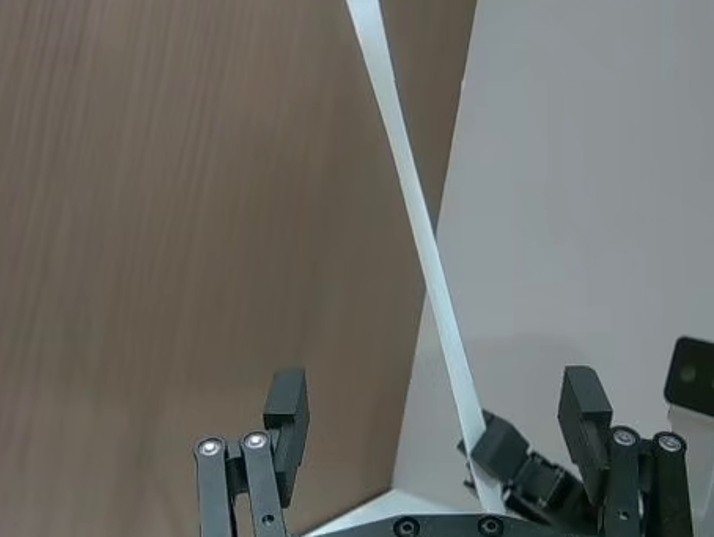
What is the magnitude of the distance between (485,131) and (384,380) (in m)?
0.357

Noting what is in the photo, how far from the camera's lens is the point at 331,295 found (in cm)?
67.0

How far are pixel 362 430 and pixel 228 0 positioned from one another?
523 mm

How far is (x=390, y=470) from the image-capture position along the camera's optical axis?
881 millimetres

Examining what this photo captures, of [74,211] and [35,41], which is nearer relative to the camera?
[35,41]

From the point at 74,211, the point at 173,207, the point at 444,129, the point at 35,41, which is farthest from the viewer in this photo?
the point at 444,129

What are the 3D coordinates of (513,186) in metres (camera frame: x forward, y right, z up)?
(0.801, 0.206, 0.107)

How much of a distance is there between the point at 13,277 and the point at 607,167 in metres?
0.634

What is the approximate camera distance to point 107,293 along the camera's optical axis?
16.98 inches

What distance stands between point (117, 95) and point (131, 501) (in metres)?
0.296

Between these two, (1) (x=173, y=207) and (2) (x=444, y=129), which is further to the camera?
(2) (x=444, y=129)

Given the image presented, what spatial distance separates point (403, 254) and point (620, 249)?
267 millimetres

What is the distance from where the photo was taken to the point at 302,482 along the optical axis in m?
0.688

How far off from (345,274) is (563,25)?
424 millimetres

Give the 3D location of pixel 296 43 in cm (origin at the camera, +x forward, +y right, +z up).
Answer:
(54.8, -5.2, 19.7)

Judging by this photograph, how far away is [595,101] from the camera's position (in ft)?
2.434

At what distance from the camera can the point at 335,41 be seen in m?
0.596

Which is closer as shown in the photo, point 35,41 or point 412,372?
point 35,41

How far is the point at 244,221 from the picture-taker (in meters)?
0.533

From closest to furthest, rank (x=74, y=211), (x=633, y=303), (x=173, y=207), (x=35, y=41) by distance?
(x=35, y=41) → (x=74, y=211) → (x=173, y=207) → (x=633, y=303)

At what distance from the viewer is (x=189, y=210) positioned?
47.8 cm

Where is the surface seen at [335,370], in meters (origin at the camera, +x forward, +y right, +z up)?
(0.704, -0.023, -0.115)

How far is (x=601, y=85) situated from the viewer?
73.6 cm
